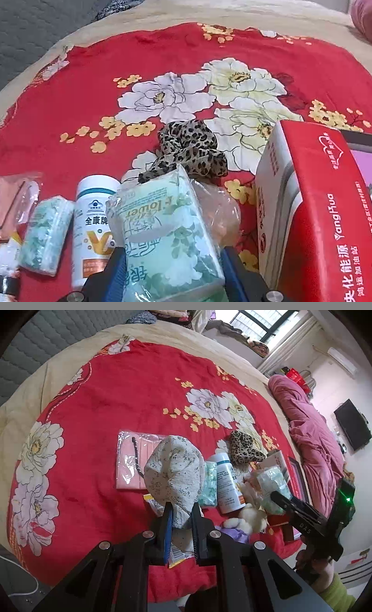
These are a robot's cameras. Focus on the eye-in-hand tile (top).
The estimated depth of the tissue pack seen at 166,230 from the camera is 0.107 m.
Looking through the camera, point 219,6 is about 0.956 m away.
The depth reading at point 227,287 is 0.087 m.
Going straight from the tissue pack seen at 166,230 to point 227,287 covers 0.040 m.
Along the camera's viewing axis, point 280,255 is 0.130 m out.
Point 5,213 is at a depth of 0.204 m.
